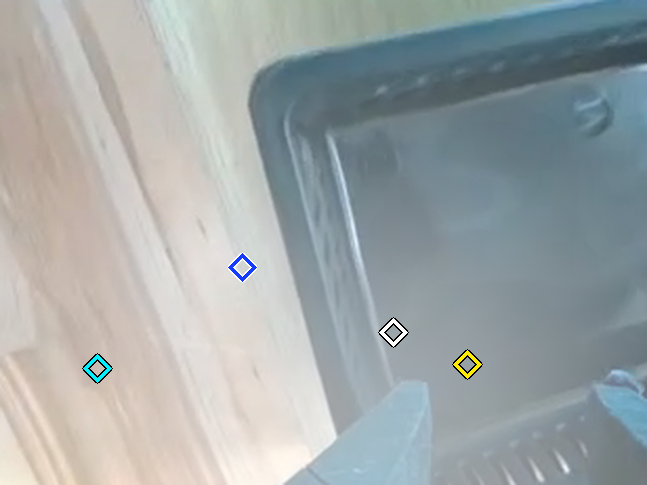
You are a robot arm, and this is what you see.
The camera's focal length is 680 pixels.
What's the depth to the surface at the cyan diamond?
Approximately 9.8 inches
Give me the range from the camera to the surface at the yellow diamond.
Approximately 9.9 inches
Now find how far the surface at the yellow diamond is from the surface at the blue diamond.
Approximately 3.5 inches
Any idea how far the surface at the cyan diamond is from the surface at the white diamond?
Approximately 4.0 inches
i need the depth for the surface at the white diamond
Approximately 9.7 inches
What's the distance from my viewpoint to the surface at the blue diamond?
Approximately 9.4 inches
